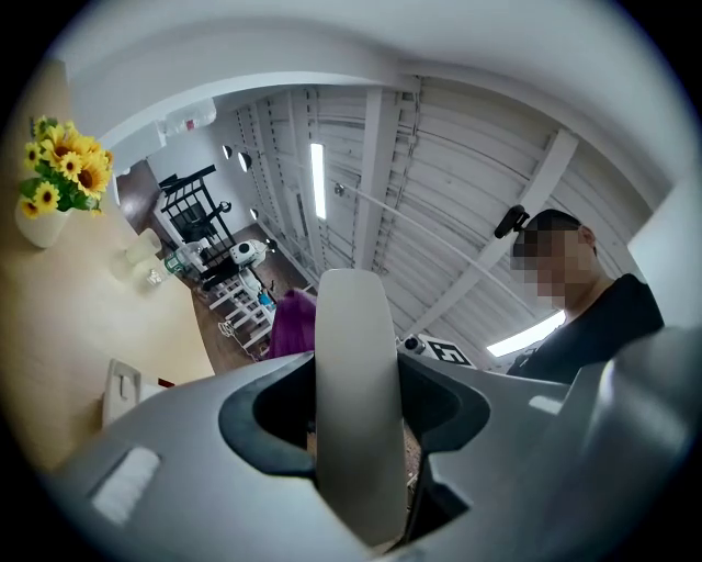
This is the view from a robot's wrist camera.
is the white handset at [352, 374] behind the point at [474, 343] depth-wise nope
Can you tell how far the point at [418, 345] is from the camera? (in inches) 7.3 in
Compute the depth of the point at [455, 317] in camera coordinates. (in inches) 91.5 in
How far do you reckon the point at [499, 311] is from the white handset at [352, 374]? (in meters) 2.511 m
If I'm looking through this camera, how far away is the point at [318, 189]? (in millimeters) 2333 mm
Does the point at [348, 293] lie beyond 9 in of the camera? nope
